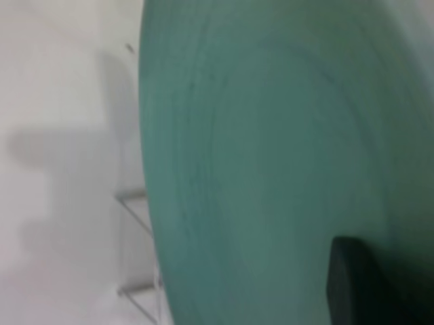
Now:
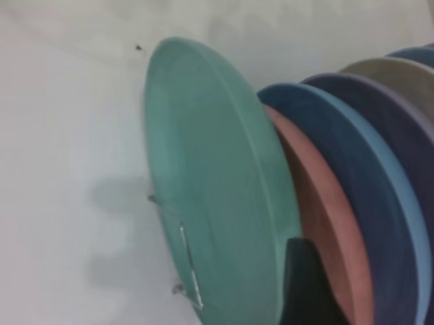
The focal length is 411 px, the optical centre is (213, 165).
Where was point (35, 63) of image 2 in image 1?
[15, 38]
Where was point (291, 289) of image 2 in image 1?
on the gripper
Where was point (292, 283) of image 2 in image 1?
on the gripper
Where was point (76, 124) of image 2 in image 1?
[45, 112]
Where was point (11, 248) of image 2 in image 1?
out of view
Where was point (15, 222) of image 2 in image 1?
out of view
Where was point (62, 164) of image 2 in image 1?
[21, 152]
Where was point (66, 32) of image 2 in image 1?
[56, 13]
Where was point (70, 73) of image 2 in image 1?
[51, 57]
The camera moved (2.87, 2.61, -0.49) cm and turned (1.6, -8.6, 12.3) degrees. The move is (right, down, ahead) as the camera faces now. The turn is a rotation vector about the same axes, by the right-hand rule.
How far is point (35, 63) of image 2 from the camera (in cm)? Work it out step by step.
In image 1: (15, 38)
Lens distortion: small
Without the rotation = (15, 38) rotated by (-1.6, 8.6, -12.3) degrees = (68, 93)
Disparity in x = 68 − 35 = 33 px
Pixels from centre = 68 − 213 = -145 px
Depth = (focal length × move right − pixels from centre × move ahead) ÷ disparity = (411 × 2.87 − (-145) × (-0.49)) ÷ 33 = (1179.57 − 71.05) ÷ 33 = 1108.52 ÷ 33 = 33.6 cm
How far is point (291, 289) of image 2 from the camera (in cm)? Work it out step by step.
In image 1: it moves with the camera, so can't triangulate
Estimated depth ≈ 9.5 cm
